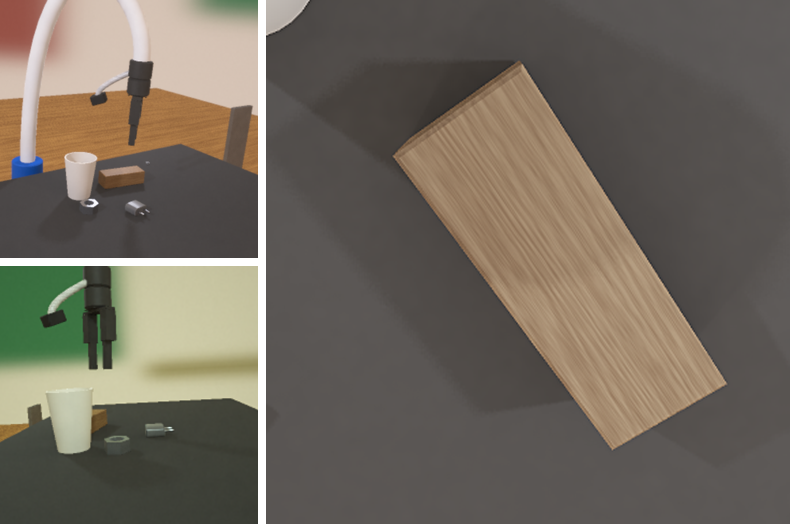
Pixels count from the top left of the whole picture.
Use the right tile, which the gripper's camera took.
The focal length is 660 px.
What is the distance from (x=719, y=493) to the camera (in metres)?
0.273

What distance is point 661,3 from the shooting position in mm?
212

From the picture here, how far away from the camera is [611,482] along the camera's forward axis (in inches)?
10.61

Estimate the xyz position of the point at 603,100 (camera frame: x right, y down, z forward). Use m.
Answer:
(0.025, -0.054, 0.220)

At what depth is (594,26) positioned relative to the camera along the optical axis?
213 millimetres

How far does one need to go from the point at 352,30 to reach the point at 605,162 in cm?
9.3

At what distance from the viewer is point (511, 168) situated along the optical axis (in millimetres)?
189

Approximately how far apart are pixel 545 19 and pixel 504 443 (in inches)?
6.26

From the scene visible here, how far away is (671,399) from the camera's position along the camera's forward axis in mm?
215

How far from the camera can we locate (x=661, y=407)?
216 millimetres

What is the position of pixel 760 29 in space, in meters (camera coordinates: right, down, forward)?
(0.076, -0.075, 0.215)

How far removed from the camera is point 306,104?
0.218 meters
